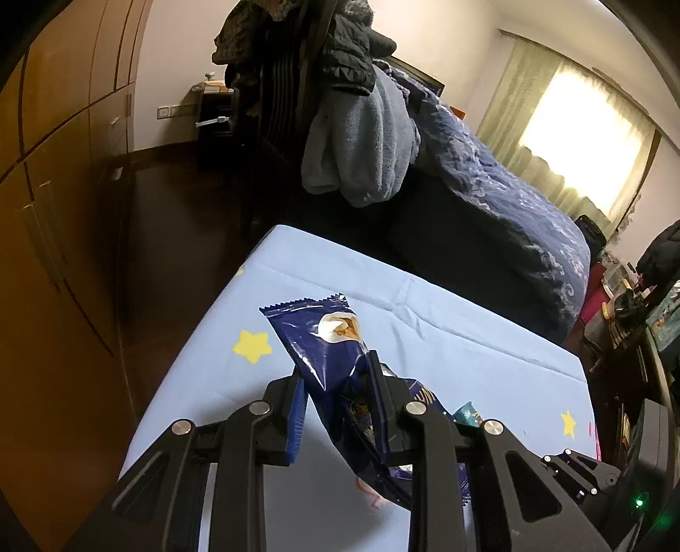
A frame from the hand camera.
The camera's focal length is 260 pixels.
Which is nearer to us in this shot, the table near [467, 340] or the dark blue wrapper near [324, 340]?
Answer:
dark blue wrapper
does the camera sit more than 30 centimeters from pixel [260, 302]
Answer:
no
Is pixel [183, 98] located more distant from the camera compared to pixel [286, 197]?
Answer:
yes
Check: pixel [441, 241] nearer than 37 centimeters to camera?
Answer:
no
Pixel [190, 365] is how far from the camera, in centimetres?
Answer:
15.9
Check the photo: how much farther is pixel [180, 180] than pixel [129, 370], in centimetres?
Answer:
68.0
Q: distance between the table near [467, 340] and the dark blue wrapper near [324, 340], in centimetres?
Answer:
21.4
